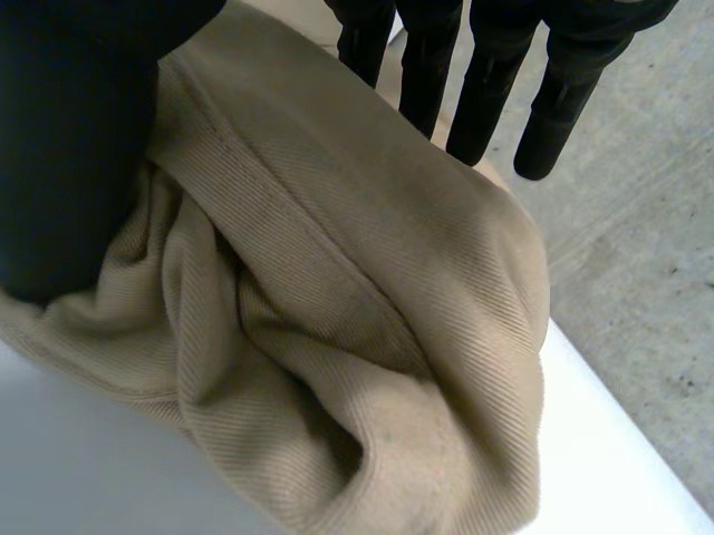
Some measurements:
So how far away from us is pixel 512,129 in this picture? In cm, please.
70.7 centimetres or so.
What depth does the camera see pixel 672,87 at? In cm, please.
Maybe 57.8 centimetres.
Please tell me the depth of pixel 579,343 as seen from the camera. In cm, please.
Roughly 58.6 centimetres from the viewpoint.
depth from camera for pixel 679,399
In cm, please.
Its depth is about 50.9 centimetres.
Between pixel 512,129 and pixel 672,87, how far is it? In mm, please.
The distance is about 211 millimetres.
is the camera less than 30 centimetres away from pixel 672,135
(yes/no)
No.
